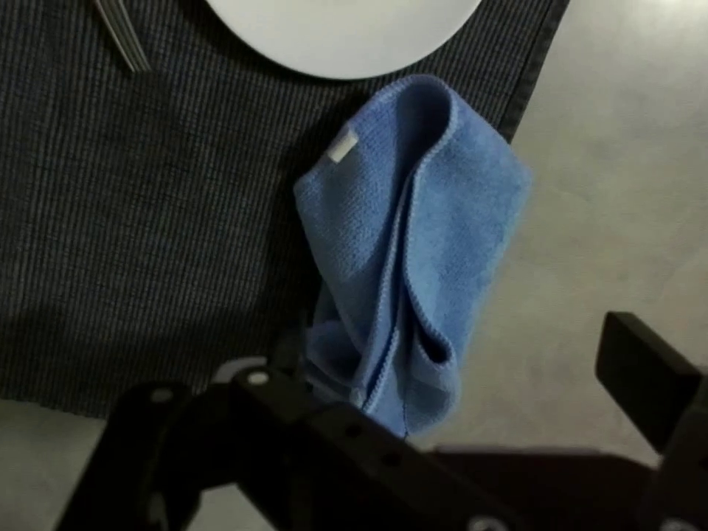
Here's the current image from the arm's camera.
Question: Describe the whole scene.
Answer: A dark ribbed placemat lies on a pale grey surface, with part of a white plate and the end of a metal utensil at the top. A folded, rumpled blue cloth with a small white tag lies across the placemat's right edge. Black gripper parts show along the bottom and at the right.

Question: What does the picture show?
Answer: A crumpled blue cloth lies partly on a dark ribbed placemat, near a white plate and a fork, with black gripper parts in the foreground.

Question: Taking 20 inches as the threshold, is the dark grey ribbed placemat at (107, 222) beyond it from the camera? (yes/no)
Answer: no

